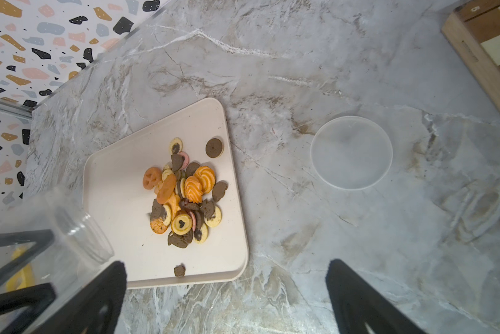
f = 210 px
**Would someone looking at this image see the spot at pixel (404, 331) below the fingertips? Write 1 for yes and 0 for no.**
1.

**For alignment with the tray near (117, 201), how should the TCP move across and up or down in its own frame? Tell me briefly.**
You'd move 23.0 cm to the left and 18.7 cm down.

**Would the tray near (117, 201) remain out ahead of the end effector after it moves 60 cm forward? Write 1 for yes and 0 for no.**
0

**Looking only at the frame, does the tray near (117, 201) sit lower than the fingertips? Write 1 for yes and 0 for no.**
0.

